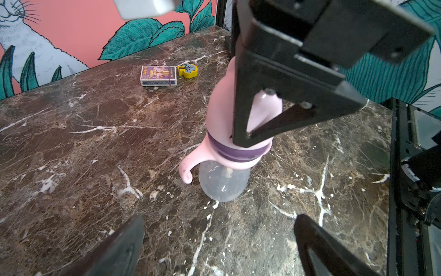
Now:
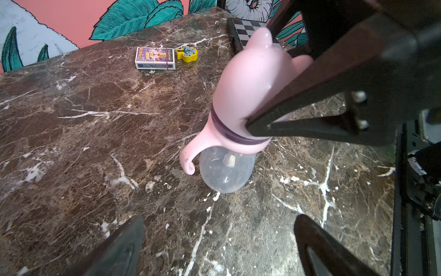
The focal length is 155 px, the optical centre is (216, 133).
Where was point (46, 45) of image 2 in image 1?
[60, 66]
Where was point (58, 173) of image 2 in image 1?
[69, 185]
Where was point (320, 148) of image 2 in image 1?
[315, 157]
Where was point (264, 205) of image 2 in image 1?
[262, 213]
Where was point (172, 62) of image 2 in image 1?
[174, 79]
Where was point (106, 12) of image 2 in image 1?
[114, 35]
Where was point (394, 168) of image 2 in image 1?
[388, 175]
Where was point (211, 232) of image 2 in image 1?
[211, 238]
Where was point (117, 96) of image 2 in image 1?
[123, 111]
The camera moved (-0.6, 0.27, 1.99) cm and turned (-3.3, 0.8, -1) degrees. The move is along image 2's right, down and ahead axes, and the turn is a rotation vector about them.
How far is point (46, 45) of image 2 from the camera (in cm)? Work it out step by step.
Match in image 1: (60, 66)
Lens distortion: small, but non-square pixels can throw off triangulation
Depth ≈ 35.8 cm
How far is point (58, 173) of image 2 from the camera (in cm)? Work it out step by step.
Match in image 1: (69, 185)
Lens distortion: small
Corrected for the turn = (69, 185) rotated by (3.3, -0.8, 1) degrees = (67, 173)
Parallax in x = 67 - 58 = 9 px, too small to triangulate
Depth ≈ 22.2 cm
